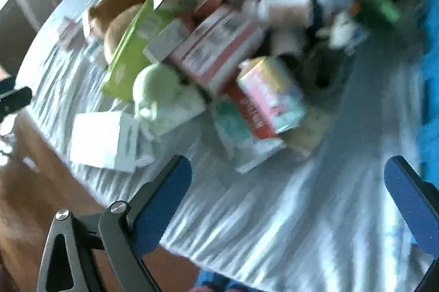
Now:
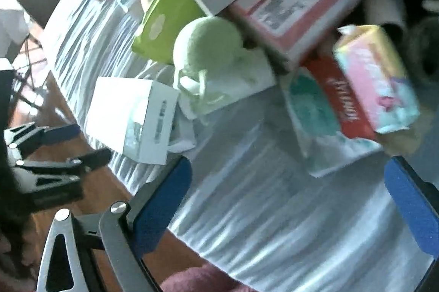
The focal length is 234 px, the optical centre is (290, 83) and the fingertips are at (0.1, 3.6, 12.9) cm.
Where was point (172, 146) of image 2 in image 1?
[138, 160]
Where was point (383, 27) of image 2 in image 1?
[279, 56]
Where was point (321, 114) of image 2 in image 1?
[238, 126]
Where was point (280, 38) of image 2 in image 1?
[201, 76]
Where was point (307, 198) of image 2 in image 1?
[238, 189]
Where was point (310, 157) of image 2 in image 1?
[234, 158]
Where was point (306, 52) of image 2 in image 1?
[224, 83]
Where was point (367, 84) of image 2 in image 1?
[262, 100]
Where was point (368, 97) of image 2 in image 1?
[264, 109]
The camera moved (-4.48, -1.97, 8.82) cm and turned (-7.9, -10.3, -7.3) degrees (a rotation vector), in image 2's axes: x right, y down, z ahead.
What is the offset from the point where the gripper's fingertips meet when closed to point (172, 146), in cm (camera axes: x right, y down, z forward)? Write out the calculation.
In image 1: (138, 160)
Lens distortion: too large to triangulate
Depth by eye ≈ 20.8 cm
Right of the camera ≈ -11.8 cm
Down from the camera ≈ 6.3 cm
From the fingertips = (right, down, depth) − fingertips = (-11.8, 6.3, 20.8) − (0.1, 3.6, 12.9) = (-11.9, 2.7, 7.9) cm
Is that point where the fingertips would close? no
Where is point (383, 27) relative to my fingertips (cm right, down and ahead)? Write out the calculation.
In image 1: (279, 56)
Lens distortion: too large to triangulate
Depth by eye ≈ 23.4 cm
Right of the camera ≈ 10.1 cm
Down from the camera ≈ -6.1 cm
From the fingertips = (right, down, depth) − fingertips = (10.1, -6.1, 23.4) − (0.1, 3.6, 12.9) = (10.0, -9.7, 10.5) cm
Is that point where the fingertips would close? no
